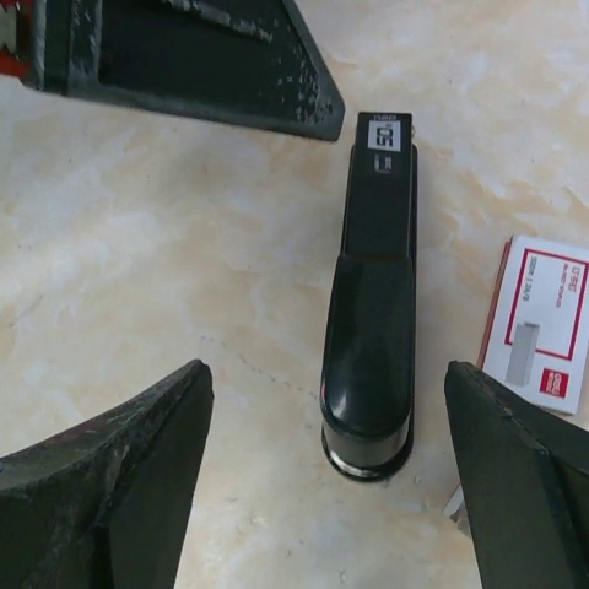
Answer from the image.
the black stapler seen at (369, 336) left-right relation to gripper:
right
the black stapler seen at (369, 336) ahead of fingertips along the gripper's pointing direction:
0.6in
